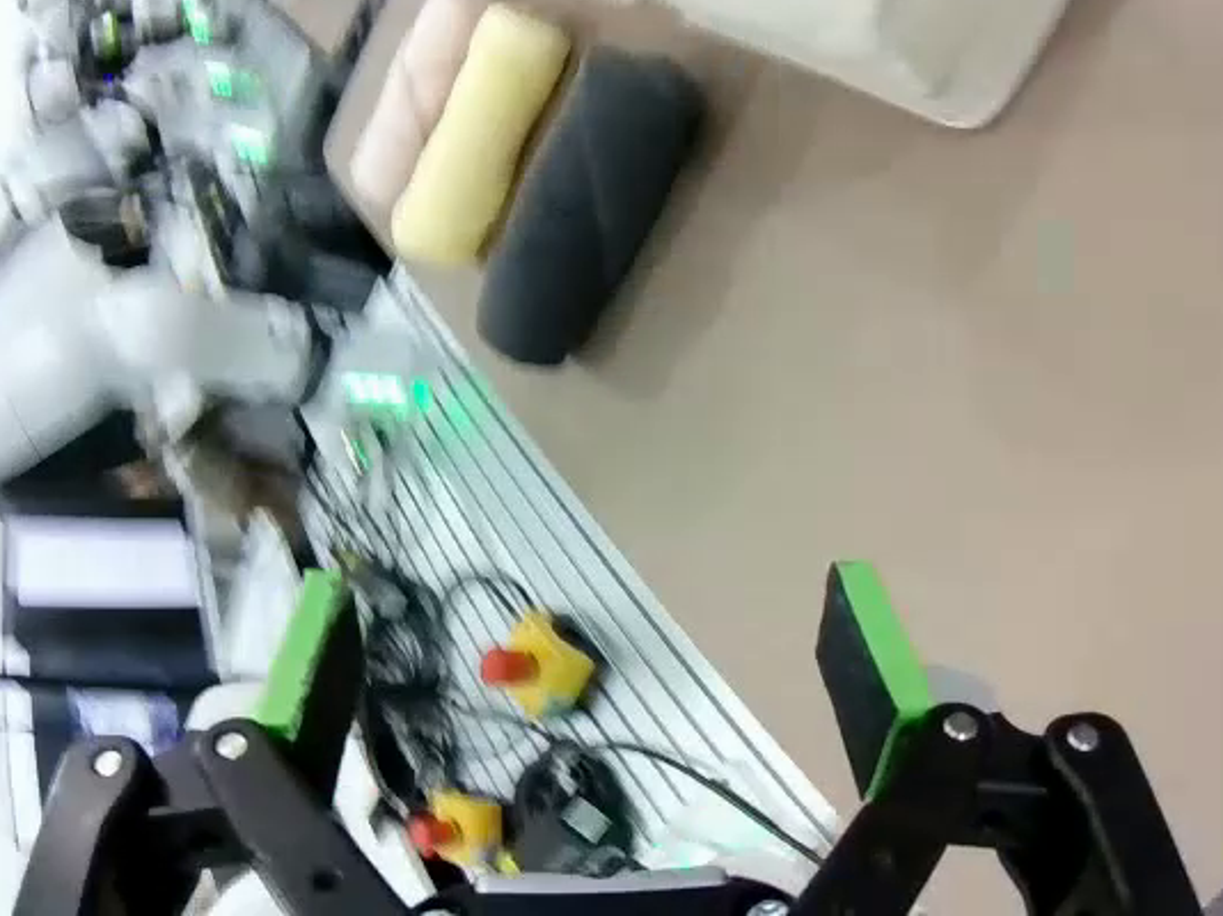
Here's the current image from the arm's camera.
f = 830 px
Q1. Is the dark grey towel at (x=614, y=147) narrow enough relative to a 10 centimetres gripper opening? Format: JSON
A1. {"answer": true}

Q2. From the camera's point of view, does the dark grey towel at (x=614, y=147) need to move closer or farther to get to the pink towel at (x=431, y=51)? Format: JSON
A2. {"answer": "farther"}

